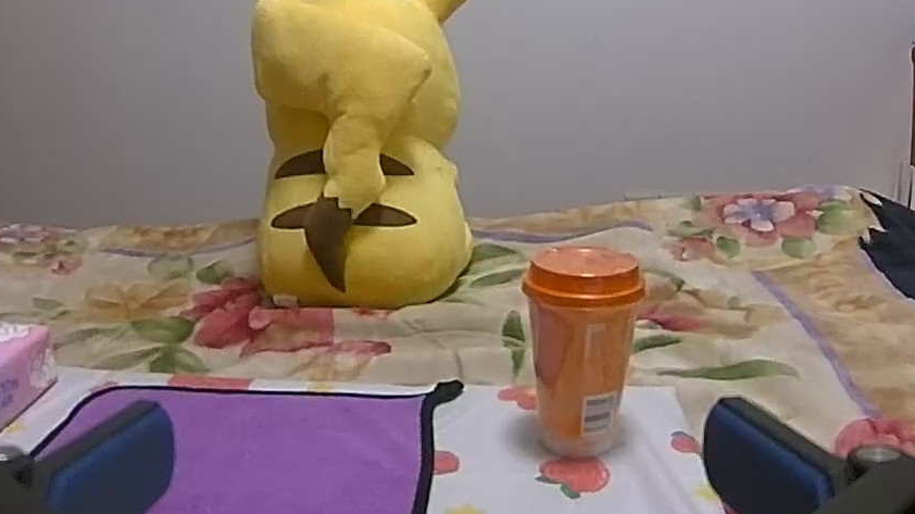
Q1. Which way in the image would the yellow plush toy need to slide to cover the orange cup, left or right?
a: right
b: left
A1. a

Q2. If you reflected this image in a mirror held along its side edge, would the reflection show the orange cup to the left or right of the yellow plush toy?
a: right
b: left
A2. b

